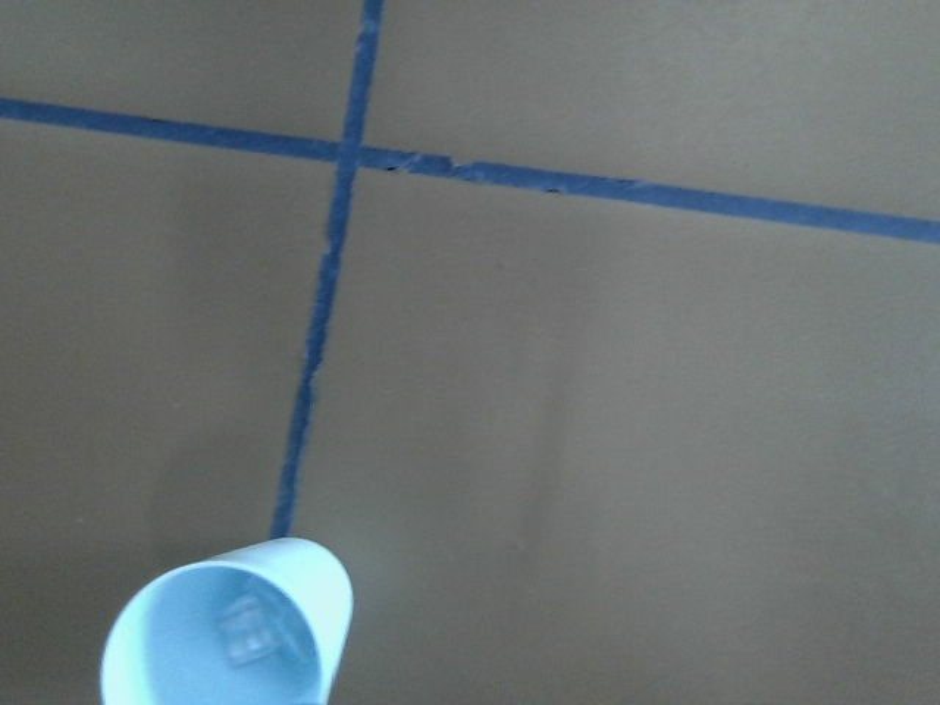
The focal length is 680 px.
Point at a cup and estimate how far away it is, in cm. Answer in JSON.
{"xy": [246, 624], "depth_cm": 30.0}
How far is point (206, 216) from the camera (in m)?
0.318
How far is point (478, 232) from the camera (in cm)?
31.1
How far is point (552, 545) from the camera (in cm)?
30.4
